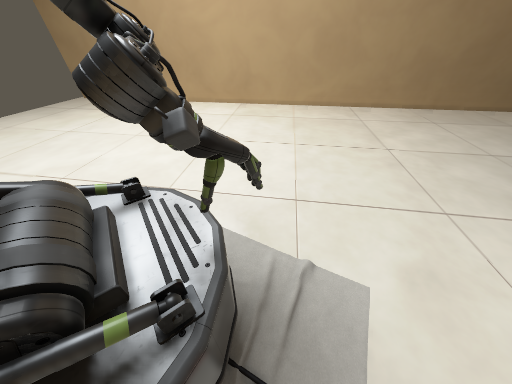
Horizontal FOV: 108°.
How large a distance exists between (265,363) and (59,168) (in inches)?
54.96

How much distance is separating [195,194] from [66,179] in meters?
0.712

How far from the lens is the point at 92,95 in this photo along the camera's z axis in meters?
0.172

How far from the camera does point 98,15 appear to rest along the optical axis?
327 millimetres

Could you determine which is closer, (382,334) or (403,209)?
(382,334)

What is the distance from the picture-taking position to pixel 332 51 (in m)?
1.777

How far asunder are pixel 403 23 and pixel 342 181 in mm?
1740

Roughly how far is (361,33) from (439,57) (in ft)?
2.445

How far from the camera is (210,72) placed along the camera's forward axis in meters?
2.039

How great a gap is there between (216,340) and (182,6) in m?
2.516

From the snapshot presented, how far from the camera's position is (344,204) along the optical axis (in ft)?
2.640

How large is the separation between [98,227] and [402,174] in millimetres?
1249

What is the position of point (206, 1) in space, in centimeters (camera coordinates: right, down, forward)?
(-44.9, -172.8, 169.4)

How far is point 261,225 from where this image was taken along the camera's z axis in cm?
71.4

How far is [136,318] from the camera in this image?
0.672ft

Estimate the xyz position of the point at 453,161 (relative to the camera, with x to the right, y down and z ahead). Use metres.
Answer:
(1.154, -0.178, 1.091)

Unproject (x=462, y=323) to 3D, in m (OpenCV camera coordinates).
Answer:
(0.510, 0.325, 0.462)

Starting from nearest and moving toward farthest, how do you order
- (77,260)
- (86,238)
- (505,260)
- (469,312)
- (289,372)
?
(77,260)
(86,238)
(289,372)
(469,312)
(505,260)

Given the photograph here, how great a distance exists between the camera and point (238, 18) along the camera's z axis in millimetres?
1732

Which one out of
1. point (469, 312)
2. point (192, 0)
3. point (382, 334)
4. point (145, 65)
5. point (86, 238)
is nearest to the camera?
point (145, 65)

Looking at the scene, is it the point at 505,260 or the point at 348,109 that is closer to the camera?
the point at 505,260

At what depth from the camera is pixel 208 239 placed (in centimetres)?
35.3

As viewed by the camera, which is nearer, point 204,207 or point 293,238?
point 204,207
